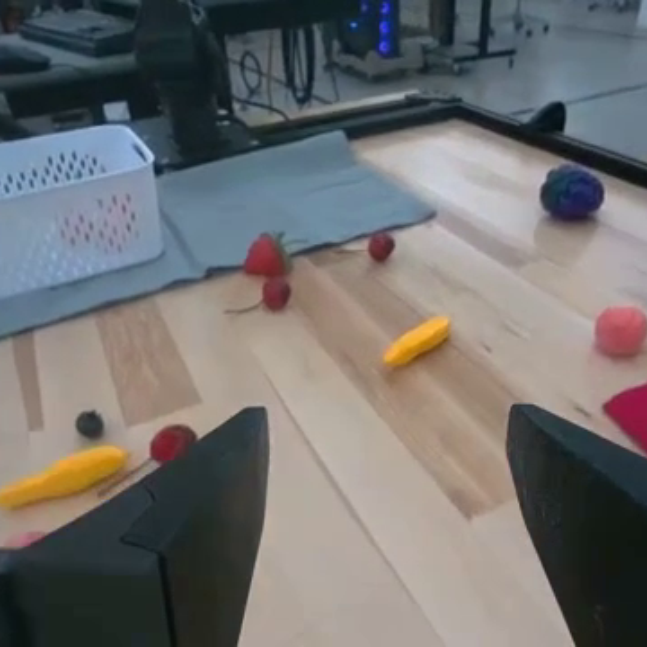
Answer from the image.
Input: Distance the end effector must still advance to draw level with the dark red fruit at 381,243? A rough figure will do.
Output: 38 centimeters
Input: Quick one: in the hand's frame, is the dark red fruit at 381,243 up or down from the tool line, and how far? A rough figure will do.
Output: 5 centimeters down
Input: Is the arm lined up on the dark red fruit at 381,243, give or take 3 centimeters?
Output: no
